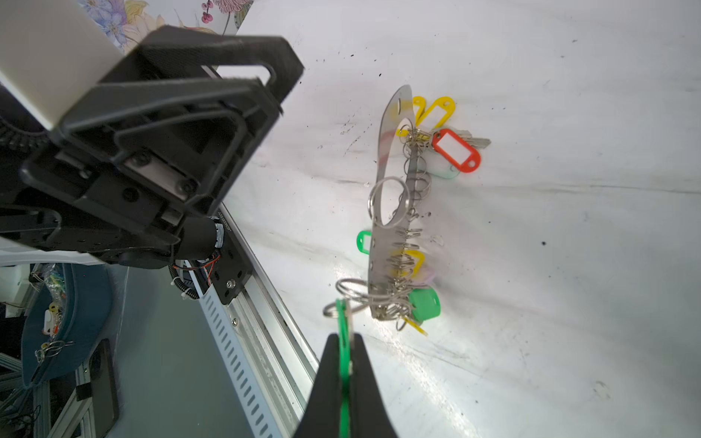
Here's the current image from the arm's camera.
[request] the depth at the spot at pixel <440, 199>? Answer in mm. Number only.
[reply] 244
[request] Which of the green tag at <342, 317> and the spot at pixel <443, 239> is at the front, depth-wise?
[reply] green tag at <342, 317>
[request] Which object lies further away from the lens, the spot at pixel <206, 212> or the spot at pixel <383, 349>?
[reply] spot at pixel <383, 349>
